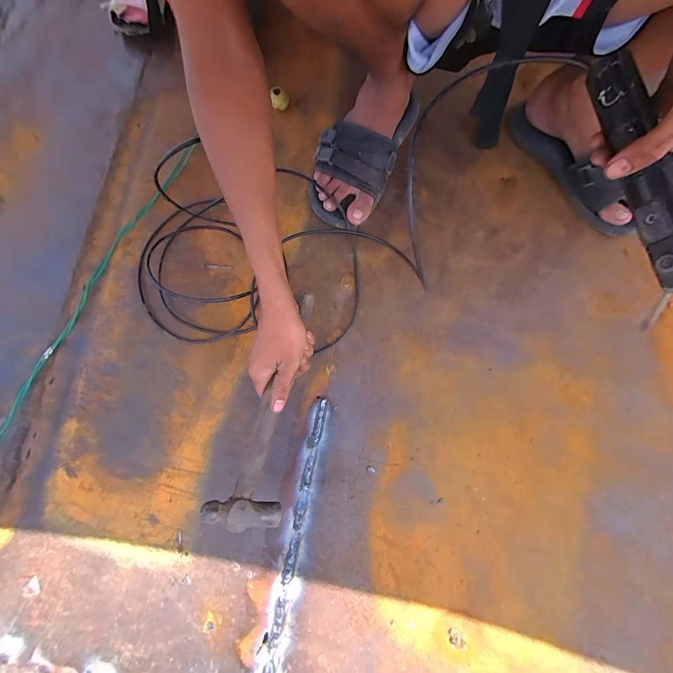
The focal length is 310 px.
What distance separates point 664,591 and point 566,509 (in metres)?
0.144

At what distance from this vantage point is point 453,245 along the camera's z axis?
0.488m

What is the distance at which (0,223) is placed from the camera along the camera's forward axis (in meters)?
0.503

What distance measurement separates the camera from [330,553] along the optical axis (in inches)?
16.73

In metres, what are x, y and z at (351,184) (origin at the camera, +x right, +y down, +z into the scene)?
(0.022, -0.227, 0.469)

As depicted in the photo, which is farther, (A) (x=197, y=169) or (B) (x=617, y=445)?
(A) (x=197, y=169)

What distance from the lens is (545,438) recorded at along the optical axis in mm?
446

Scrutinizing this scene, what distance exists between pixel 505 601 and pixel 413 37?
0.703 metres

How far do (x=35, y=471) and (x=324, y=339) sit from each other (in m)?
0.451

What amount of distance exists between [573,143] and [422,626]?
70.7 centimetres

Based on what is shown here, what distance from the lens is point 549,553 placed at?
41.9cm

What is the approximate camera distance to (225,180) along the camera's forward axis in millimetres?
320

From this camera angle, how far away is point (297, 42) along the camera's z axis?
57.8cm

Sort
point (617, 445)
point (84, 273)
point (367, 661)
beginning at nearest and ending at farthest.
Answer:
1. point (367, 661)
2. point (617, 445)
3. point (84, 273)

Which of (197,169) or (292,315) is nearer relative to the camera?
(292,315)

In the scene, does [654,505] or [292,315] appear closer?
[292,315]

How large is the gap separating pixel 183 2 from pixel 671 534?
78.6 centimetres

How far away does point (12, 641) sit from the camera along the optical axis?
1.338ft

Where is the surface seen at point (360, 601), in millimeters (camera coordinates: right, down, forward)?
(32, 349, 415)

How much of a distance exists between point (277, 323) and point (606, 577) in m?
0.537

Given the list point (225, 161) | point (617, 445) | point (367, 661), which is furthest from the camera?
point (617, 445)

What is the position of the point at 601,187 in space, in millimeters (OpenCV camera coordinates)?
(385, -217, 455)

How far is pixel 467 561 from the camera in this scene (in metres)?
0.423
